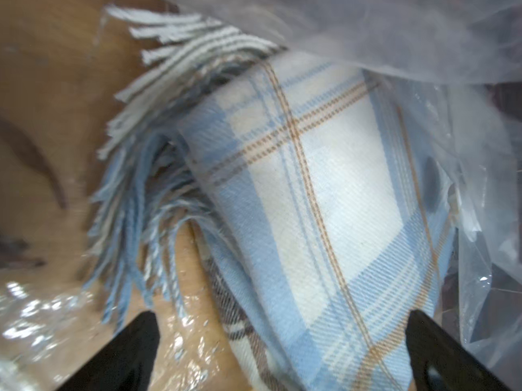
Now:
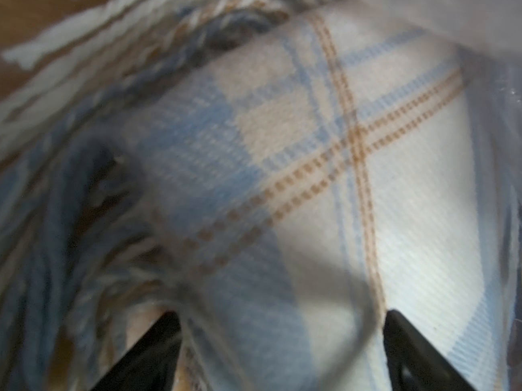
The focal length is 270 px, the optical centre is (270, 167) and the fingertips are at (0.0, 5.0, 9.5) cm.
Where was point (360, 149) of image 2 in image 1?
[295, 130]
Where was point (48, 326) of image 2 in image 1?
[136, 235]
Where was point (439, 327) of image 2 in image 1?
[364, 243]
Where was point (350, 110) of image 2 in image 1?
[287, 110]
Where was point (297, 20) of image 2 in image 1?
[255, 66]
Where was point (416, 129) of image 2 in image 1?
[331, 118]
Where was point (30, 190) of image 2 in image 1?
[125, 164]
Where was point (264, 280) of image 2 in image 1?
[243, 191]
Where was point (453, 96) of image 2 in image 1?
[358, 98]
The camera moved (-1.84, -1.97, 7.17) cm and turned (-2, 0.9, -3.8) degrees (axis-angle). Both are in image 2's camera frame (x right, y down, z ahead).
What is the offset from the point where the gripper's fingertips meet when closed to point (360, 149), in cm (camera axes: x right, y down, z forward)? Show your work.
Match in image 1: (295, 130)
Lens distortion: small
With the camera's turn undone = (295, 130) rotated by (2, -0.9, 3.8) degrees = (294, 122)
Shift in x = 294 - 360 = -66 px
Pixels from centre = 294 - 270 = 24 px
Depth = (focal length × move right - pixels from centre × move ahead) / shift = (270 × (-1.84) - 24 × 7.17) / (-66) = (-496.8 - 172.08) / (-66) = -668.88 / (-66) = 10.1 cm
Right of the camera = (x - centre x) × depth / focal length = (360 - 270) × 10.1 / 270 = 3.4 cm
Down from the camera = (y - centre y) × depth / focal length = (149 - 167) × 10.1 / 270 = -0.7 cm
Offset = (right, down, depth) - fingertips = (3.4, -0.7, 10.1) - (0.0, 5.0, 9.5) = (3.4, -5.7, 0.6) cm
Between the fingers? no
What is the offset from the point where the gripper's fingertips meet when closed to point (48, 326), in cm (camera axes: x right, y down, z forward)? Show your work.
Match in image 1: (136, 235)
Lens distortion: small
With the camera's turn undone = (136, 235) rotated by (2, -0.9, 3.8) degrees = (128, 216)
Shift in y = 216 - 326 = -110 px
Pixels from centre = 216 - 167 = 49 px
Depth = (focal length × move down - pixels from centre × move ahead) / shift = (270 × (-1.97) - 49 × 7.17) / (-110) = (-531.9 - 351.33) / (-110) = -883.23 / (-110) = 8.0 cm
Right of the camera ≈ -6.6 cm
Down from the camera ≈ 4.5 cm
Offset = (right, down, depth) - fingertips = (-6.6, 4.5, 8.0) - (0.0, 5.0, 9.5) = (-6.6, -0.5, -1.5) cm
Between the fingers? no
